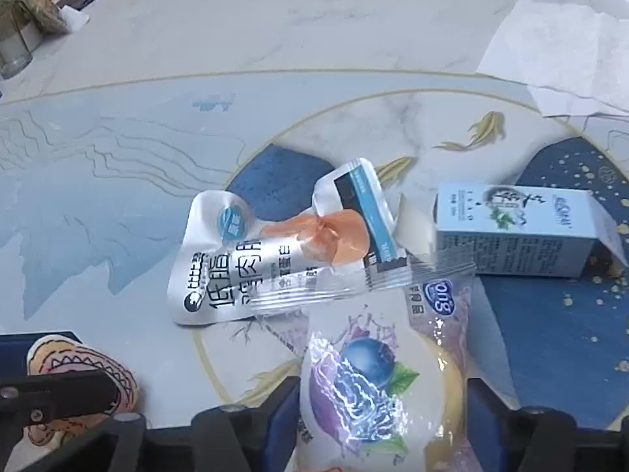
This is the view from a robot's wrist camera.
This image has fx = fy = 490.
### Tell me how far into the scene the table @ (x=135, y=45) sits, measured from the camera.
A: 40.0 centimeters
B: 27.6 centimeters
A

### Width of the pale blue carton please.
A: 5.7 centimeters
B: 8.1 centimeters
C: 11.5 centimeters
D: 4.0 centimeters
D

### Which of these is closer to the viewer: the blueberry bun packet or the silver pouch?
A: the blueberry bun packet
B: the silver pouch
A

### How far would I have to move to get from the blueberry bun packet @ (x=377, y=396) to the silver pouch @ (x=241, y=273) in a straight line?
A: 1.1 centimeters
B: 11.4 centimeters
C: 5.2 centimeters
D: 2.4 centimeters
B

